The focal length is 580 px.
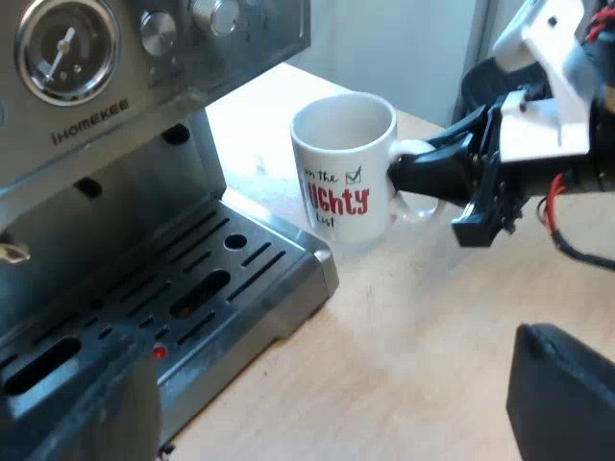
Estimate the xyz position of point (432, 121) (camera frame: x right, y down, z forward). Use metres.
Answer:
(0.303, -0.319, 1.506)

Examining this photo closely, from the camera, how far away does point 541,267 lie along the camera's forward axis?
0.538m

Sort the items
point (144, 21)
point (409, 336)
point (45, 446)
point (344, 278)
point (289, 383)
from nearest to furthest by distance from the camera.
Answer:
1. point (45, 446)
2. point (144, 21)
3. point (289, 383)
4. point (409, 336)
5. point (344, 278)

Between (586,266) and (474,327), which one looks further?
(586,266)

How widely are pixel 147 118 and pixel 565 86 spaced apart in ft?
0.732

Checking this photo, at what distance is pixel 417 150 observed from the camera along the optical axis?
0.415 metres

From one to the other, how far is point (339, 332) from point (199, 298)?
0.396 ft

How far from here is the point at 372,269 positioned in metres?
0.533

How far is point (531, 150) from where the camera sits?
1.135 feet

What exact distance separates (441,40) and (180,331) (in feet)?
3.844

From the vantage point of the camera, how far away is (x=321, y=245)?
0.478 metres

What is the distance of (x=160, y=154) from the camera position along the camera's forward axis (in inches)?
17.52

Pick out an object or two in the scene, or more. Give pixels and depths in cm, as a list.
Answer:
- pressure gauge (66, 48): 23.2 cm
- white mug (340, 163): 40.8 cm
- espresso machine (115, 126): 26.7 cm

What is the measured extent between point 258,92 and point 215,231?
1.062 feet

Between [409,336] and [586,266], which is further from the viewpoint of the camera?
[586,266]

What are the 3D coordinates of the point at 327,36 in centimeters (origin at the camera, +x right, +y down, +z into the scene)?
(3.1, -54.9, 154.2)

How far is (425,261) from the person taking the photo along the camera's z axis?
0.541m

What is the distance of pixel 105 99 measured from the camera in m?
0.255
